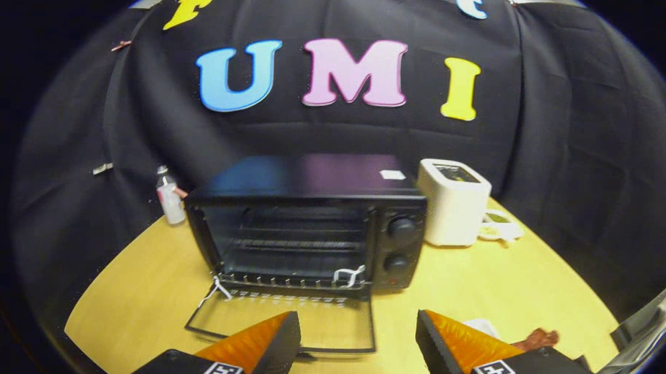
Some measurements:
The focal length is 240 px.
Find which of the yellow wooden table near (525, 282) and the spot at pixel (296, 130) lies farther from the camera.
the spot at pixel (296, 130)
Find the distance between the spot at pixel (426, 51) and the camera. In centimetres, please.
roughly 72.6 centimetres
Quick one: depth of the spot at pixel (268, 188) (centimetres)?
roughly 31.8 centimetres
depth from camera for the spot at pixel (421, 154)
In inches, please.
roughly 34.6 inches
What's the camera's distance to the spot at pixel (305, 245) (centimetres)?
roughly 42.6 centimetres
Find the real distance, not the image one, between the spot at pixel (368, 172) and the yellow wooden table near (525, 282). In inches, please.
roughly 15.5 inches
